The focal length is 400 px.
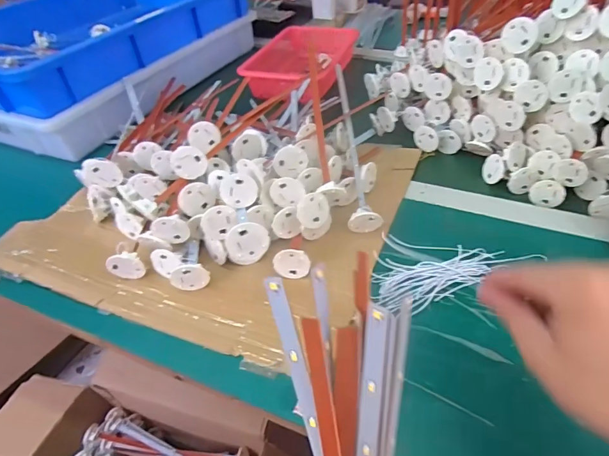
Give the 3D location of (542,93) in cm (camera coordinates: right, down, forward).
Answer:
(29.0, -16.4, 46.0)

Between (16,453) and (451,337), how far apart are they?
2.677 ft

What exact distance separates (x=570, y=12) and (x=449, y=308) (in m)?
0.376

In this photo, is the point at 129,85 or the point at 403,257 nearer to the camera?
the point at 403,257

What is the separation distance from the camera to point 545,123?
487 millimetres

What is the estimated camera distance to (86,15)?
35.80 inches

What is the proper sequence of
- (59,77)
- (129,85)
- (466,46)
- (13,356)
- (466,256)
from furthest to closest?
(13,356), (129,85), (59,77), (466,46), (466,256)

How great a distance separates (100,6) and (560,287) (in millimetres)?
1069

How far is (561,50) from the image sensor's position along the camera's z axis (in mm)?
476

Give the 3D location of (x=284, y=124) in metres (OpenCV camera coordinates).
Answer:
(-0.028, -0.155, 0.607)

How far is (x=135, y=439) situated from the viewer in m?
0.855

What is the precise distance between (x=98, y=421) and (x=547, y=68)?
1.013 metres

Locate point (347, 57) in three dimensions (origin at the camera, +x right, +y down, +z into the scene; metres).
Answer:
(0.087, -0.340, 0.791)

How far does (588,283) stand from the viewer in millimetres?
196

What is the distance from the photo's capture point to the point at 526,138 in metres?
0.506

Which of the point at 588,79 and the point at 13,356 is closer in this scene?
the point at 588,79

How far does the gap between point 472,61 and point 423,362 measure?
0.374m

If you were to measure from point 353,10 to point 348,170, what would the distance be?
62.8cm

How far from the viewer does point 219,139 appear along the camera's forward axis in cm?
51.9

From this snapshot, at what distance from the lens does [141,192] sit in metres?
0.506

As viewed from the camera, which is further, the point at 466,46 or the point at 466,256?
the point at 466,46

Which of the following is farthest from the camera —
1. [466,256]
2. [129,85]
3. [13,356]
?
[13,356]

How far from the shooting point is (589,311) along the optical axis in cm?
19.4
